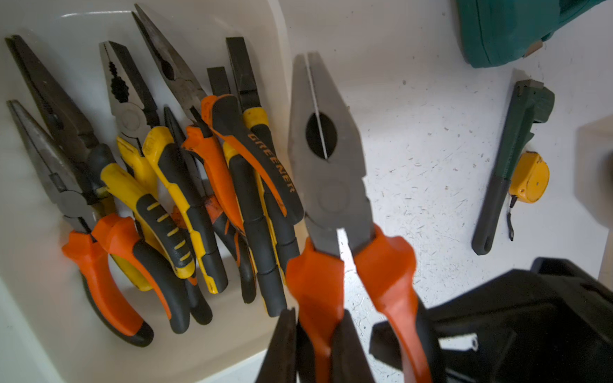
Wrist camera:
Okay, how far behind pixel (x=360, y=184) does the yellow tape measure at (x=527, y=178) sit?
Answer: 232 millimeters
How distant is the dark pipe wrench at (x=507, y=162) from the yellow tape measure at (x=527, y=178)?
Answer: 44 millimeters
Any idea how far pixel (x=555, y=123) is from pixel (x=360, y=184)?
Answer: 456 millimeters
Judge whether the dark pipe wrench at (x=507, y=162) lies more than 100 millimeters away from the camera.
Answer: yes
